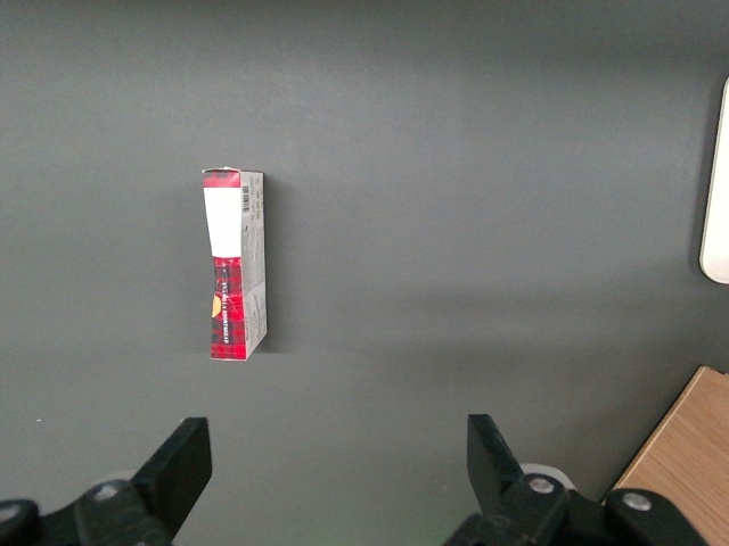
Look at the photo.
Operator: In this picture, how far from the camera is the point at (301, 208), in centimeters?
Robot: 53.0 cm
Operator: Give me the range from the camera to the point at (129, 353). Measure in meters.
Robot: 0.568 m
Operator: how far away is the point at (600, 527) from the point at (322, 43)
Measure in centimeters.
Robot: 51.7 cm
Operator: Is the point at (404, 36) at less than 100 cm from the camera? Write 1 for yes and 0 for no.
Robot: 1
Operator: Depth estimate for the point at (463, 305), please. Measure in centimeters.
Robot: 56.0 cm
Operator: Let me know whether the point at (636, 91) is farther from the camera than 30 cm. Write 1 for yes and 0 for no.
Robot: 1
